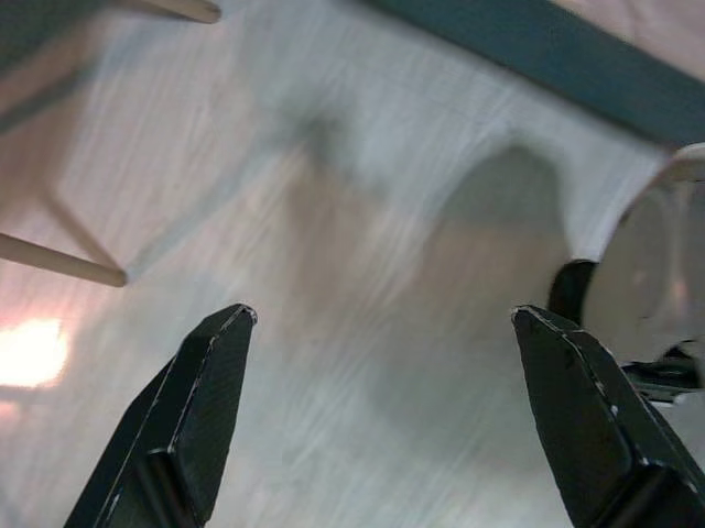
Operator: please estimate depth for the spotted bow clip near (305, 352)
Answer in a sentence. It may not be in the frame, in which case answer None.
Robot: None
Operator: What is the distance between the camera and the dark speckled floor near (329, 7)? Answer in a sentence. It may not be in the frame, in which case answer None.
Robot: None
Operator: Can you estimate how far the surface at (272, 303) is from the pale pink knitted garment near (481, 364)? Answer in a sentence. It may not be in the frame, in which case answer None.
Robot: None
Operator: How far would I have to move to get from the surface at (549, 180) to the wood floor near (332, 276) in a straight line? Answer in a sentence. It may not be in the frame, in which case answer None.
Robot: It comes to 26.9 cm.
